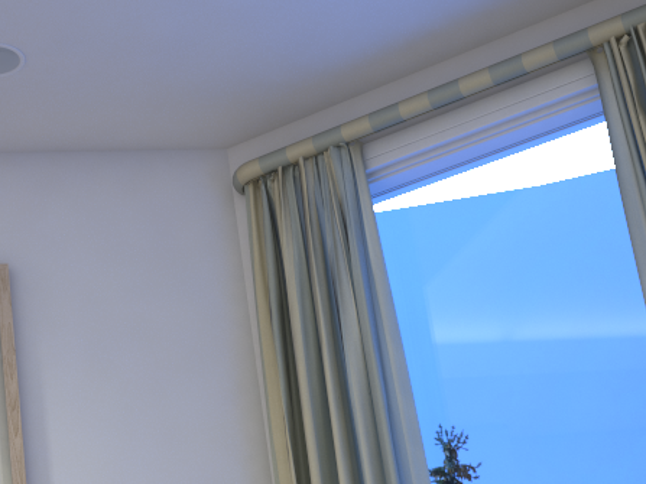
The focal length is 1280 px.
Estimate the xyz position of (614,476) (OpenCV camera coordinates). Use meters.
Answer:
(0.62, 0.50, 2.69)

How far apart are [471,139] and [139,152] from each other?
2.78ft

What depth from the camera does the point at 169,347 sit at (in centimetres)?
307

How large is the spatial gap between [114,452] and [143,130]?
799 millimetres

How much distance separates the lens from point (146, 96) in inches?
119

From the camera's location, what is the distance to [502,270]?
2.95m

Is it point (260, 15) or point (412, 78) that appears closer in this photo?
point (260, 15)

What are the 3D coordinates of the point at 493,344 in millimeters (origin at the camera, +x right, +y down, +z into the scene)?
(387, 233, 2910)

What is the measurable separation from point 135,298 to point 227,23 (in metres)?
0.71

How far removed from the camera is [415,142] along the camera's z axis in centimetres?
305

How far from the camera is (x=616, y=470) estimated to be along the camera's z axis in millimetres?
2694

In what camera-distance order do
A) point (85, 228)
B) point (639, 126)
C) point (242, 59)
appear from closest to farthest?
point (639, 126)
point (242, 59)
point (85, 228)

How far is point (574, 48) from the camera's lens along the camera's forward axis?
9.35 ft

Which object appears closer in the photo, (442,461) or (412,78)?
(442,461)

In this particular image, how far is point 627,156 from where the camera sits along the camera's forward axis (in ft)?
9.08

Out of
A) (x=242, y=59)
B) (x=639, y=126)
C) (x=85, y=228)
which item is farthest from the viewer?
(x=85, y=228)

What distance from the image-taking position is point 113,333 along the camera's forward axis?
3.06m

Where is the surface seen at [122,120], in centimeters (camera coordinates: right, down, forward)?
(-48, -29, 312)

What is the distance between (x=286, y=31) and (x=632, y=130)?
2.53 ft

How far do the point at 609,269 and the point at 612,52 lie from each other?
0.46 meters

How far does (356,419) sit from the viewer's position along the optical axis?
284 centimetres

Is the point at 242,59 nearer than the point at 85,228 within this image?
Yes

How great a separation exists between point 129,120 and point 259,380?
27.5 inches
